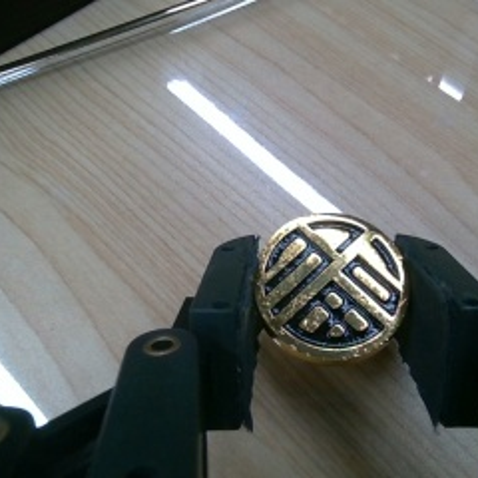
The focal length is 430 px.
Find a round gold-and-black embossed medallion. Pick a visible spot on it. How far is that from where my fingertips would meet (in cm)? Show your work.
Where the fingertips would meet: at (322, 264), depth ≈ 11.2 cm
Round gold-and-black embossed medallion: at (331, 275), depth ≈ 8.9 cm
Forward = object depth − fingertip depth = 8.9 − 11.2 = -2.3 cm
Right of the fingertips ≈ 0.0 cm
Down from the fingertips ≈ 0.1 cm
Distance = √(forward² + right² + down²) = √((-2.3)² + 0.0² + 0.1²) = 2.3 cm
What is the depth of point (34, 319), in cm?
11.7
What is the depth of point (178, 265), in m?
0.123
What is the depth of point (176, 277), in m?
0.122
